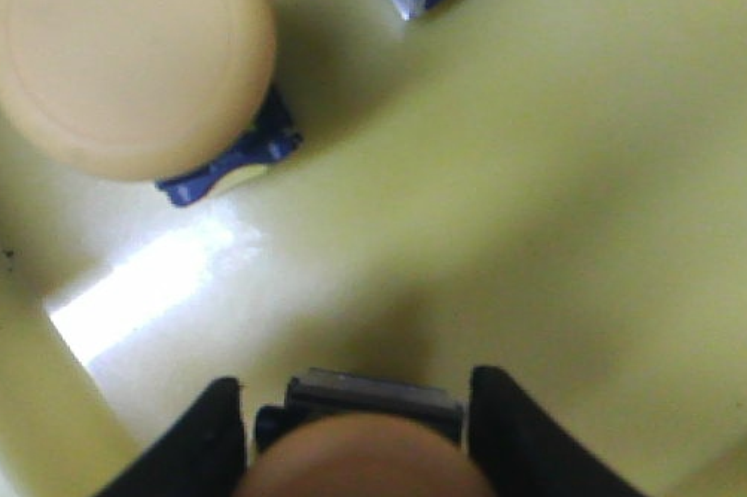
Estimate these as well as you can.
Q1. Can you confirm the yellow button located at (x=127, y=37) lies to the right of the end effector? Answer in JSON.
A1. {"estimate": false}

